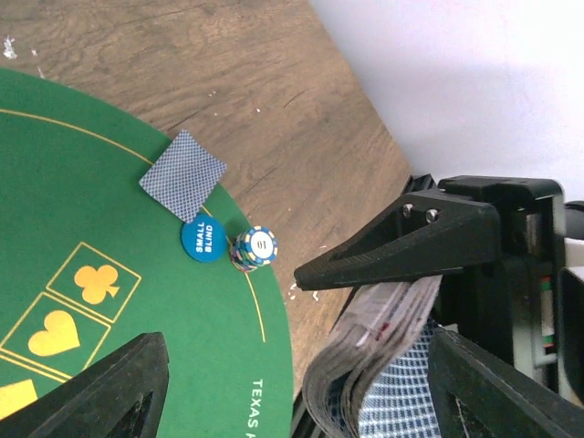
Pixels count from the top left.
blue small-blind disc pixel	203,241
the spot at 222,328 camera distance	14 inches.
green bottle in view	NO.
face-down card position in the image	183,173
